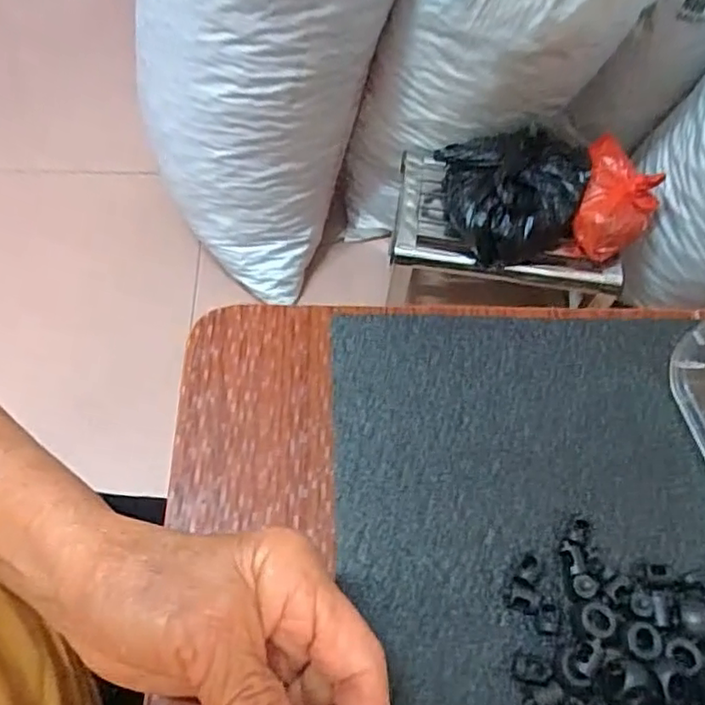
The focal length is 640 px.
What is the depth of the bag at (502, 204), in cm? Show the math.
Opposite edges: (434, 160), (591, 160)
Physical size ~ 19.4 cm
Apparent size = 591 - 434 = 157 px
Distance = focal length * physical size / apparent size = 640 * 19.4 / 157 = 79.1 cm
